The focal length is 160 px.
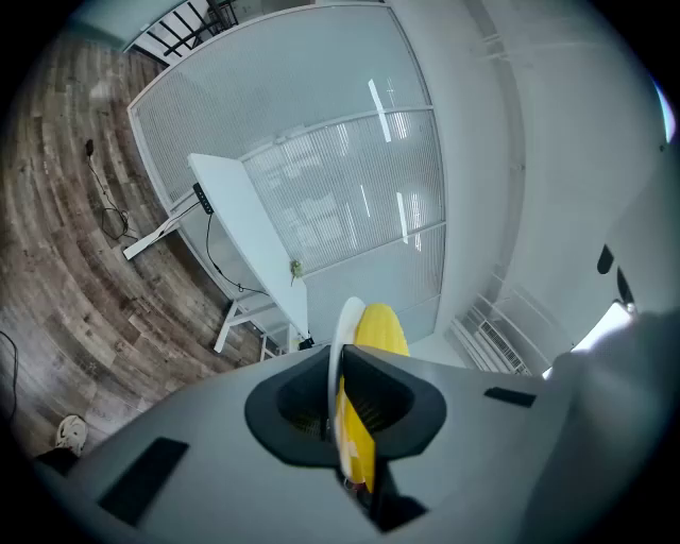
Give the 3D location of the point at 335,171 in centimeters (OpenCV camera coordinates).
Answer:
(-4.6, -74.0, 108.6)

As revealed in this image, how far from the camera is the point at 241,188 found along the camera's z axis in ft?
2.674

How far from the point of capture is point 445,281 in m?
2.001

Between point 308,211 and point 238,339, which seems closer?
point 308,211

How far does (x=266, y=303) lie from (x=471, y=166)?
258.1 cm

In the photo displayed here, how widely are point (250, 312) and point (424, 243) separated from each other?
1.827 meters

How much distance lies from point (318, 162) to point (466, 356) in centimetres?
366.7

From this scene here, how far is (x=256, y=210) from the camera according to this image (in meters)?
0.959

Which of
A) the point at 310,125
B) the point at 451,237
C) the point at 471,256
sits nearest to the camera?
the point at 310,125

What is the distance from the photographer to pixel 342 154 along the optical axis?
1026mm

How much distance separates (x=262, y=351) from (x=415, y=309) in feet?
6.937

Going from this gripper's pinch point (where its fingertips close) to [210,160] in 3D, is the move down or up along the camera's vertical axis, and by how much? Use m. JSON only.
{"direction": "up", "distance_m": 0.564}

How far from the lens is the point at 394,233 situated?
4.830 feet

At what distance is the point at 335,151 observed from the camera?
1.004 meters

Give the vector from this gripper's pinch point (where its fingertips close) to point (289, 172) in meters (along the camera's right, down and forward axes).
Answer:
(-0.383, -0.764, 0.916)

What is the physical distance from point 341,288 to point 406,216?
97.2cm

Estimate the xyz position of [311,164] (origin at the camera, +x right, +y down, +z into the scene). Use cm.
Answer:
(-21.4, -77.1, 102.6)

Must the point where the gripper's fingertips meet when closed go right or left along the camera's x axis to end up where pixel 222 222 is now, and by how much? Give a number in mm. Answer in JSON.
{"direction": "left", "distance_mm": 505}

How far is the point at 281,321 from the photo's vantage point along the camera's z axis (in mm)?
1796

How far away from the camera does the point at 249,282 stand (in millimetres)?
1434

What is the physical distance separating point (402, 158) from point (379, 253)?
0.873 m

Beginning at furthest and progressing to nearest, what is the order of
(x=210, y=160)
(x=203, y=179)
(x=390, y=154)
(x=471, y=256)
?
1. (x=471, y=256)
2. (x=390, y=154)
3. (x=210, y=160)
4. (x=203, y=179)

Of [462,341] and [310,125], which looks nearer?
[310,125]

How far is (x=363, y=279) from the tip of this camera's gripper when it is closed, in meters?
1.595

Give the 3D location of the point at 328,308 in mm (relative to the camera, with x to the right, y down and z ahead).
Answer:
(-145, 441, 1818)

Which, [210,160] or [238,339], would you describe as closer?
[210,160]

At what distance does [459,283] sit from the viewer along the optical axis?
2.110 m
